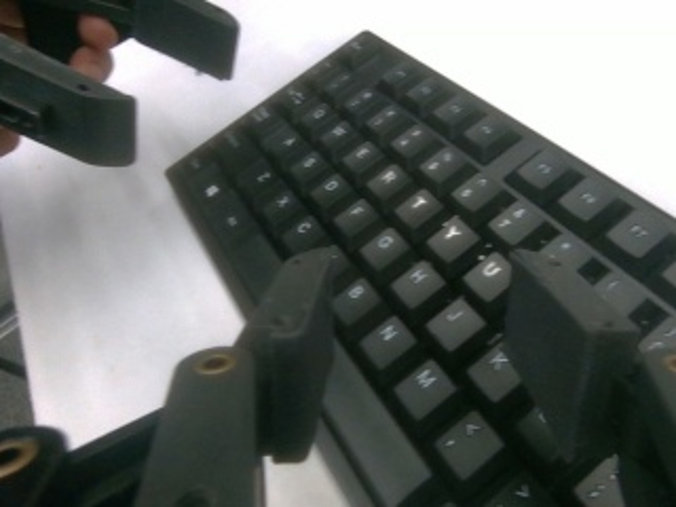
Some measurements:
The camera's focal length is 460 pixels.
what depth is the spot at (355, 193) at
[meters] About 0.179 m
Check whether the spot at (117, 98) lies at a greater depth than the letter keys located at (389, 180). No
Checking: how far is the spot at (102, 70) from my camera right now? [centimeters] About 18.9 cm
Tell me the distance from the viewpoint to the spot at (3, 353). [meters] About 1.119 m
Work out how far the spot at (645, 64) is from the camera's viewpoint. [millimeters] About 192 mm
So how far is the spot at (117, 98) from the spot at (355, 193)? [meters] About 0.095 m
